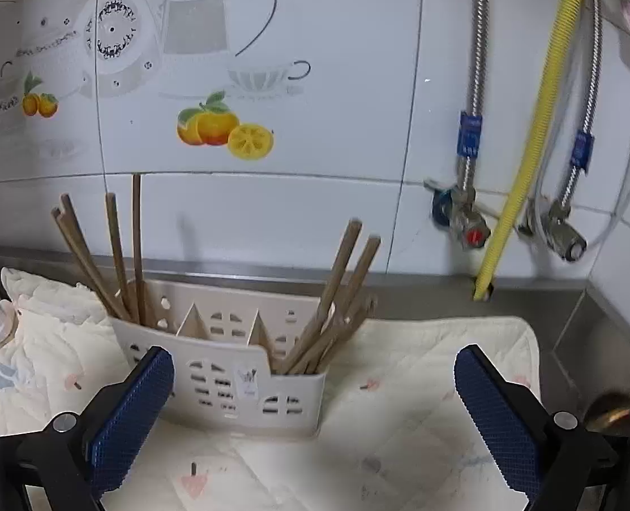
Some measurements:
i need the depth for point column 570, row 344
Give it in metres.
0.410 meters
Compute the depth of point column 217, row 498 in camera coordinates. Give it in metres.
0.255 meters
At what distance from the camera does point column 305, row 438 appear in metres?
0.323 meters
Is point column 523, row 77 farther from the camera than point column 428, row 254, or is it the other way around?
point column 428, row 254
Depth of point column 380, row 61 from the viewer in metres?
0.286 meters
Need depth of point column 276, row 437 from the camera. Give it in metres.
0.319 meters
